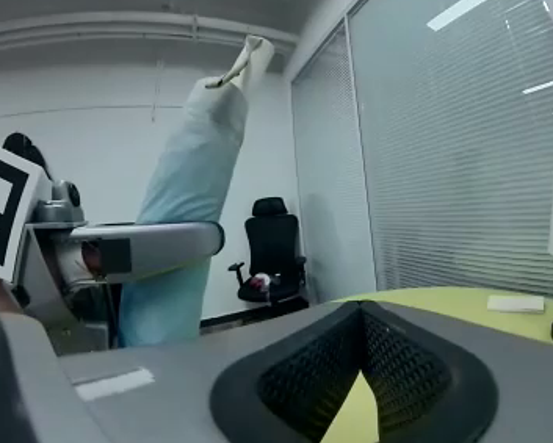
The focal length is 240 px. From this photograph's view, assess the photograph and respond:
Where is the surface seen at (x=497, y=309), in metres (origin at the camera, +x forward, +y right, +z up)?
(0.461, 0.575, -0.281)

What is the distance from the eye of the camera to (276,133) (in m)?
2.371

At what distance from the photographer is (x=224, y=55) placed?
2.299m

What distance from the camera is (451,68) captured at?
0.607 metres

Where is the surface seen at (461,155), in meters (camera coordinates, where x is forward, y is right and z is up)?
(0.659, 0.662, 0.228)

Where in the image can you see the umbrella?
(182, 199)

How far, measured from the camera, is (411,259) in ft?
3.304

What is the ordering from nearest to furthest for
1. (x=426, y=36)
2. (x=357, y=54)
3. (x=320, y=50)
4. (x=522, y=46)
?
(x=522, y=46) < (x=426, y=36) < (x=357, y=54) < (x=320, y=50)

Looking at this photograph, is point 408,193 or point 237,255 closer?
point 408,193

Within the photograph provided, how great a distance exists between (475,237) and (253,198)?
2004 millimetres

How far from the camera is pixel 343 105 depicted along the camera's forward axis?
1375 millimetres

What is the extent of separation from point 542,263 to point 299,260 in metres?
1.750

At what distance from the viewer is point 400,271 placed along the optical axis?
1094 millimetres

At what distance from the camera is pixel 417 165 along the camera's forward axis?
34.71 inches

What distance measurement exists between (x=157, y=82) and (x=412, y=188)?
2.558 meters

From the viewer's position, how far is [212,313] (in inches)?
94.61

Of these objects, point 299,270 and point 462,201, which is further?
point 299,270

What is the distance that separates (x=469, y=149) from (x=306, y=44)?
1.880 metres
